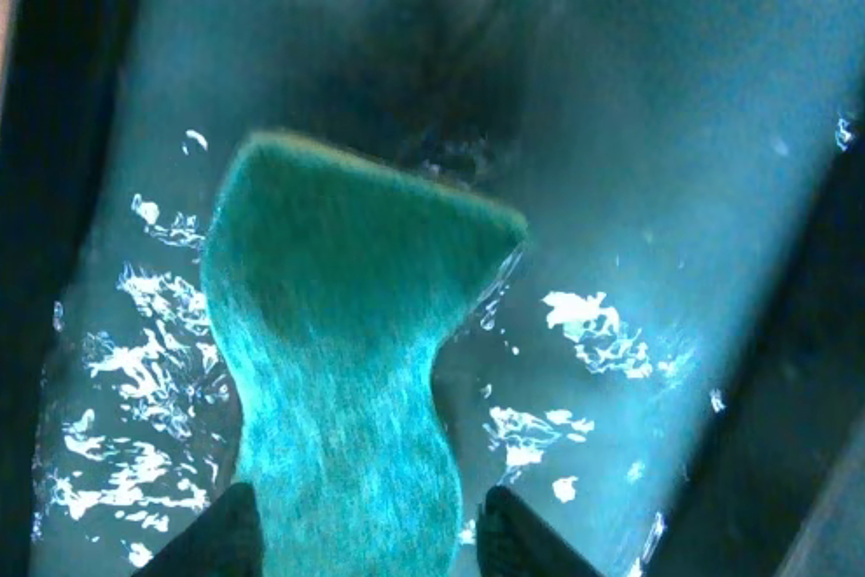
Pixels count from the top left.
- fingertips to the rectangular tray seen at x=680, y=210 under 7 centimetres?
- No
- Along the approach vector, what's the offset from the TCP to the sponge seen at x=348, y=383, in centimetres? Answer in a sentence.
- Counting only the direction the gripper points, the sponge seen at x=348, y=383 is ahead of the jaw tips by 3.2 centimetres.
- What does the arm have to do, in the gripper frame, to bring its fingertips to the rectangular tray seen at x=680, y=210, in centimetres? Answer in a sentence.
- Measured from the fingertips in the gripper's own frame, the rectangular tray seen at x=680, y=210 lies 8.1 centimetres to the right, 3.2 centimetres up and 7.2 centimetres forward.
